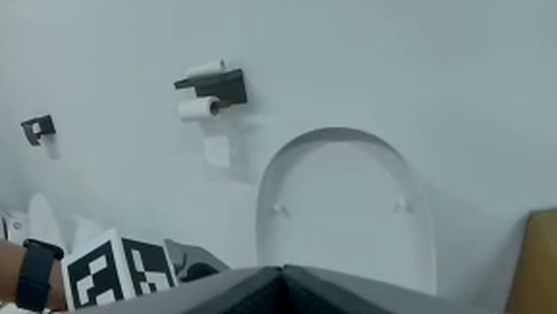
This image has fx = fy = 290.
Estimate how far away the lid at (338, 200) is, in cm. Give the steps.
Actual size ≈ 34.6 cm
Edges: (259, 187), (430, 216)
Apparent size = √((430 - 259)² + (216 - 187)²) = 173 px
Depth = focal length · actual size / apparent size = 290 · 34.6 / 173 = 58.0 cm
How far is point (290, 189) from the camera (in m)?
0.60
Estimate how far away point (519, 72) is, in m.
0.53
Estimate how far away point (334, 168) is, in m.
0.57
